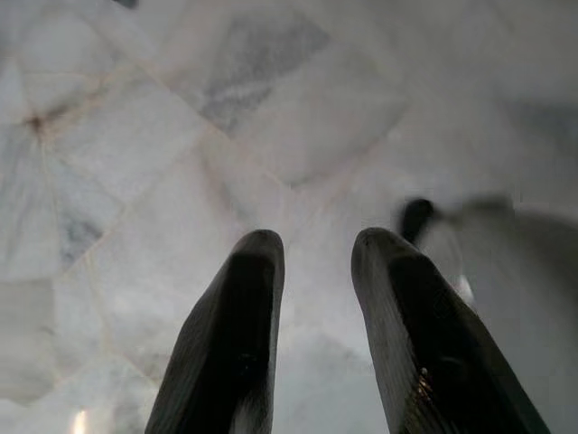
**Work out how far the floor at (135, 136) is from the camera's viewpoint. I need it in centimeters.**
69.4 cm

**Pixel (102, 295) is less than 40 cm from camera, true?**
no

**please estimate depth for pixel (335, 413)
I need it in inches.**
26.3 in

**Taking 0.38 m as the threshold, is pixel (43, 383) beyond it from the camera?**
yes

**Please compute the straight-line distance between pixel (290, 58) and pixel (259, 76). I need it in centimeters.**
6.3 cm

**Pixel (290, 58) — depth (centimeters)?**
64.0 cm

